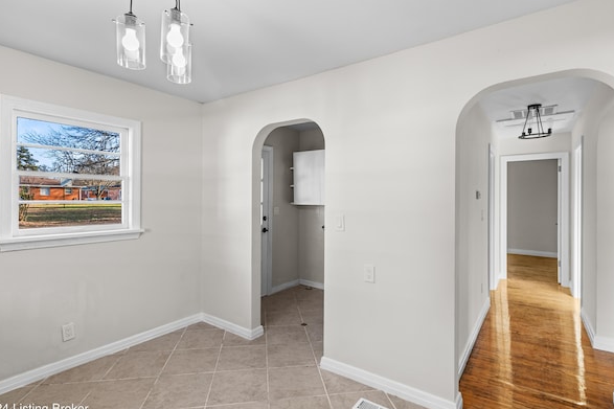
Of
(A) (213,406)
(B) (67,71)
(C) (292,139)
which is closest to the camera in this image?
(A) (213,406)

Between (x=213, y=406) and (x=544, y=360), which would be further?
(x=544, y=360)

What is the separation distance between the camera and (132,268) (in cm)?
302

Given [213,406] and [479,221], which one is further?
[479,221]

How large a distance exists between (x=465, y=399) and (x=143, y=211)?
3.09 m

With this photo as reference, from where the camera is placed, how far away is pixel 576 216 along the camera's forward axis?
14.7 feet

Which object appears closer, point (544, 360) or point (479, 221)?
point (544, 360)

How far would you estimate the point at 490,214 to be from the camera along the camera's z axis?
4309mm

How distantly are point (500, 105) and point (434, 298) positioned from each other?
8.14 ft

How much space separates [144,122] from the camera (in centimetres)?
309

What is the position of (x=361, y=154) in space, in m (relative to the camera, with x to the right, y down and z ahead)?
(0.41, -0.38, 2.46)

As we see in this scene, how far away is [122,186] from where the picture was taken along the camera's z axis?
119 inches

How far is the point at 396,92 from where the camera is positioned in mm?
2301

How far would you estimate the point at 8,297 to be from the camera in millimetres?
2293

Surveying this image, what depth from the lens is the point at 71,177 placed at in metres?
2.67

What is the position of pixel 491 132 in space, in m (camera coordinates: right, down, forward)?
(2.45, -0.96, 4.34)

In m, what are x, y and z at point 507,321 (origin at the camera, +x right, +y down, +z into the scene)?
(2.28, 1.33, 3.70)

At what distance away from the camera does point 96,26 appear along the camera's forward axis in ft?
6.51

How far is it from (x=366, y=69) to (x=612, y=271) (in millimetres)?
2877

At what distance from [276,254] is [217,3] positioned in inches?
137

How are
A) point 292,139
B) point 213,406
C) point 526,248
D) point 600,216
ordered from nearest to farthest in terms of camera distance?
point 213,406 < point 600,216 < point 292,139 < point 526,248

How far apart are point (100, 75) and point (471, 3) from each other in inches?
111

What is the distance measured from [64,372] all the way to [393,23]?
3.44 m
